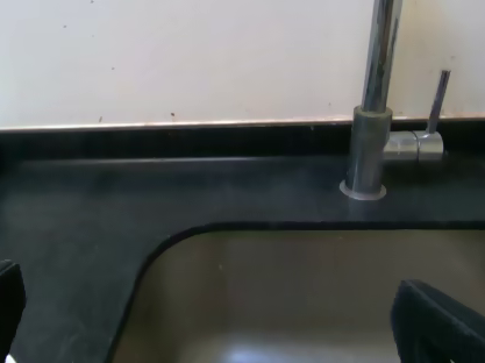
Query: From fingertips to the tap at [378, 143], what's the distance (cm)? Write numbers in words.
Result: Thirty-two centimetres
